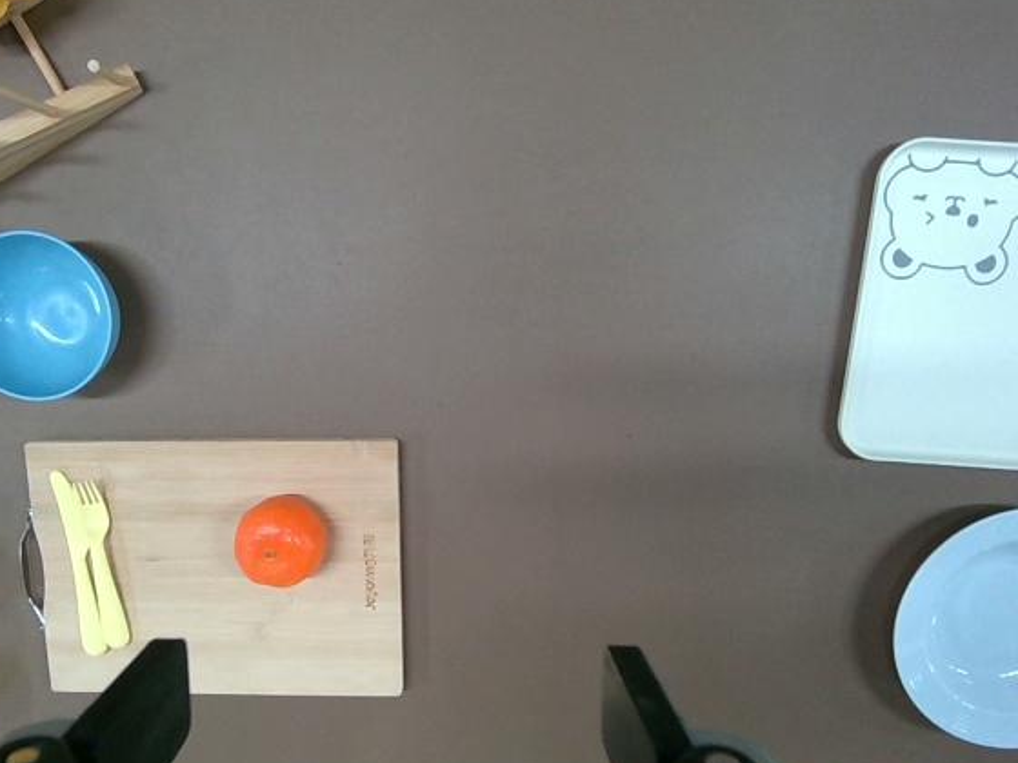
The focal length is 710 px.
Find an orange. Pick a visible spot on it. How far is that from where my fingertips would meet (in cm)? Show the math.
Where the fingertips would meet: at (397, 684), depth ≈ 16.4 cm
Orange: at (284, 540), depth ≈ 56.7 cm
Ahead = object depth − fingertip depth = 56.7 − 16.4 = 40.3 cm
Right of the fingertips ≈ -11.6 cm
Down from the fingertips ≈ 3.6 cm
Distance = √(ahead² + right² + down²) = √(40.3² + (-11.6)² + 3.6²) = 42.1 cm
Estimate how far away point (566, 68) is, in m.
0.571
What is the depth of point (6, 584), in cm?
64.9
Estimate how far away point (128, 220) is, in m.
0.597
